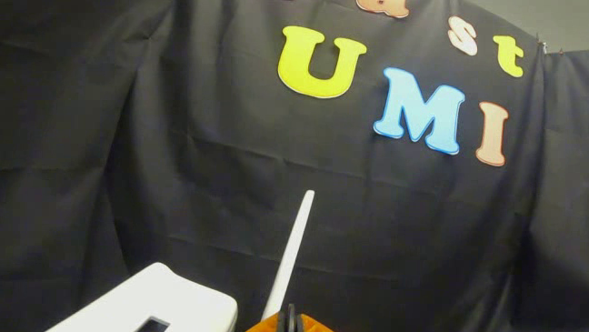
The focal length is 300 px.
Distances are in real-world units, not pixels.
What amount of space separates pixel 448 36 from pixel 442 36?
0.137 ft

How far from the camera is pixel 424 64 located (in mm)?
1135

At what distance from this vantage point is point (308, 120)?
104.2 cm

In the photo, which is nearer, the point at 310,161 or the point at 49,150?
the point at 49,150

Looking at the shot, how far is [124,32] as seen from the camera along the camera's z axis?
818 millimetres

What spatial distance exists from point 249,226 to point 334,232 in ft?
0.980

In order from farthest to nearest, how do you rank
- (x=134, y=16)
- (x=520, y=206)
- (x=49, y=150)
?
(x=520, y=206) > (x=134, y=16) > (x=49, y=150)

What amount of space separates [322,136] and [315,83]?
241 millimetres

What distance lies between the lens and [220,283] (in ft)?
3.204

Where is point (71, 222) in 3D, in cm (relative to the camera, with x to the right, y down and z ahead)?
(-65.9, 17.1, 68.3)

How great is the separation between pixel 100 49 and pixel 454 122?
133.3 cm

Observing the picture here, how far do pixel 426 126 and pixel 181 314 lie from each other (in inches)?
42.58

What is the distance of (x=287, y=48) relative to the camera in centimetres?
108.5

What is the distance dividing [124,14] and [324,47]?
78.2 centimetres

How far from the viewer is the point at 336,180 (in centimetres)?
102.4

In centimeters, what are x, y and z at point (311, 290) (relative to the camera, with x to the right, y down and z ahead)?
(6.1, 51.6, 99.2)

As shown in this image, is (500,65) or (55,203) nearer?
(55,203)

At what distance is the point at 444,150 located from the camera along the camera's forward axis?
1073 mm

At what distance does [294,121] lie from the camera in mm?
1037

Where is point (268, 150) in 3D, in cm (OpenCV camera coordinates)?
(-8.9, -6.2, 101.6)

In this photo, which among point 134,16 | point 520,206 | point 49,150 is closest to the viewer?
point 49,150

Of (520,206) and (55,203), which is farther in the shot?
(520,206)

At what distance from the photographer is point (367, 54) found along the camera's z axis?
43.98 inches
